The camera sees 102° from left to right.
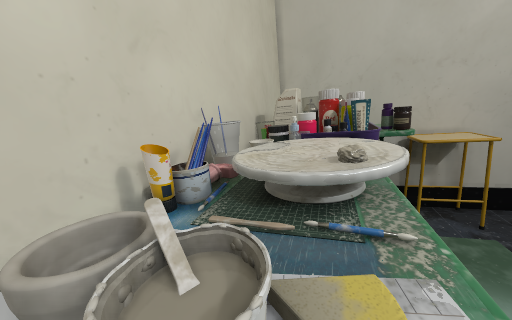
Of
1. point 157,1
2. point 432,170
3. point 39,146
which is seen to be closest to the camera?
point 39,146

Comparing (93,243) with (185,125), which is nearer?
(93,243)

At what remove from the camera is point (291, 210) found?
0.303 meters

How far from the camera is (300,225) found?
26.2 centimetres

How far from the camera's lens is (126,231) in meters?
0.236

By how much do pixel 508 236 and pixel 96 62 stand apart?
1805 mm

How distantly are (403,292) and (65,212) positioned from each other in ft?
1.253

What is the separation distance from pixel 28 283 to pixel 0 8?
284mm

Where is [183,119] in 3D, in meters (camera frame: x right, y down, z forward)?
(-0.174, -0.097, 0.503)

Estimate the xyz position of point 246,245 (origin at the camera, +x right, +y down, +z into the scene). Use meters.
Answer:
(-0.007, 0.063, 0.155)

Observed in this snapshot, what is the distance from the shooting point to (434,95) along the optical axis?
4.220 feet

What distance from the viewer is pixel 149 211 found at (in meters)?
0.168

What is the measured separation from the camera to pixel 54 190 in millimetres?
264

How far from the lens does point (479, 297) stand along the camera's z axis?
5.97 inches

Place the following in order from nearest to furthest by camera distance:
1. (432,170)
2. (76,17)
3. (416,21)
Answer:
1. (76,17)
2. (416,21)
3. (432,170)

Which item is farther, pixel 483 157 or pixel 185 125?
pixel 483 157

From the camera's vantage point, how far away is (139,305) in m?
0.128

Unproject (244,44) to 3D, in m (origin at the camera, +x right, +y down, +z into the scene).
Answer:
(-0.049, -0.491, 0.889)

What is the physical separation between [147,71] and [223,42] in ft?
1.281

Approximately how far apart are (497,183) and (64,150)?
202.8 centimetres

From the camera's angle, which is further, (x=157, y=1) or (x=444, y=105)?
(x=444, y=105)

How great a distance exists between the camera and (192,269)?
0.154 metres

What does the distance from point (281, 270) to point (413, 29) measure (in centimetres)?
164.1
